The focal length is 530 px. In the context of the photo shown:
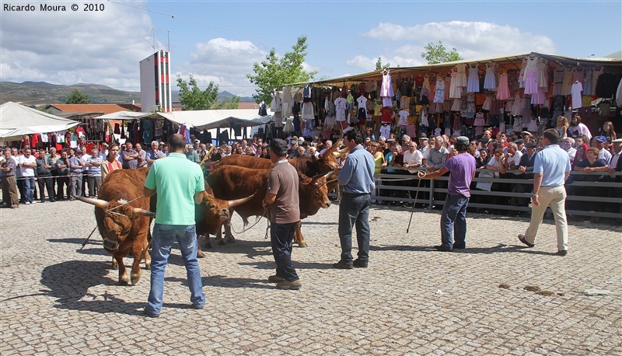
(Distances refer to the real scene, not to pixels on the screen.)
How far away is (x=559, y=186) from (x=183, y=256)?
20.1 ft

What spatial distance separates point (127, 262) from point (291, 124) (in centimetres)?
1378

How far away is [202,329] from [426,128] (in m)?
13.4

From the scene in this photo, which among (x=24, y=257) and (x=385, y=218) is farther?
(x=385, y=218)

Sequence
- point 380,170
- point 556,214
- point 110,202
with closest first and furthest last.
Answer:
point 110,202
point 556,214
point 380,170

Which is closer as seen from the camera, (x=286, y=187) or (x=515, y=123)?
(x=286, y=187)

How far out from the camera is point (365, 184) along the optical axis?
793 cm

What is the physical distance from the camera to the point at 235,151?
19.5 m

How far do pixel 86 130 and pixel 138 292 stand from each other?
2609 cm

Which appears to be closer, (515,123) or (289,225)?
(289,225)

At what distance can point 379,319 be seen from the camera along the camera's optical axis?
5773mm

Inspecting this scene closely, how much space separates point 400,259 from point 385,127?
408 inches

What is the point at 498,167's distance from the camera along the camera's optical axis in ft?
41.4

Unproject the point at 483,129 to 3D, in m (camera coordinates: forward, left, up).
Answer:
(16.39, -5.39, 1.51)

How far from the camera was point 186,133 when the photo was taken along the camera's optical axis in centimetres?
2583

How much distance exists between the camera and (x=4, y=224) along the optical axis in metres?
13.2

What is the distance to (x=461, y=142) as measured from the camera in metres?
9.22

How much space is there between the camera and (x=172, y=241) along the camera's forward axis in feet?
19.8

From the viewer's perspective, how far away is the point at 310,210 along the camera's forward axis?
9.10 metres

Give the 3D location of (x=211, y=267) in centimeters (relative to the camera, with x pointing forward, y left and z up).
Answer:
(827, 157, -141)

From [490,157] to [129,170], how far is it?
29.4ft

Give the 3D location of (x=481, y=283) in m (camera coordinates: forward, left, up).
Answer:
(7.11, -2.31, -1.42)

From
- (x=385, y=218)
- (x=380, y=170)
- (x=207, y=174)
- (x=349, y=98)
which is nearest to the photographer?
(x=207, y=174)
